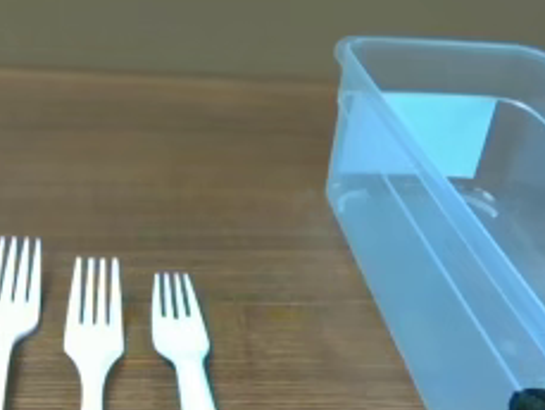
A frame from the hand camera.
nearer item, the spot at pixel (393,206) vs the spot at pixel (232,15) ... The spot at pixel (393,206)
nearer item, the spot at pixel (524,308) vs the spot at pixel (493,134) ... The spot at pixel (524,308)
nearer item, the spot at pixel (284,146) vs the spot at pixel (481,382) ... The spot at pixel (481,382)
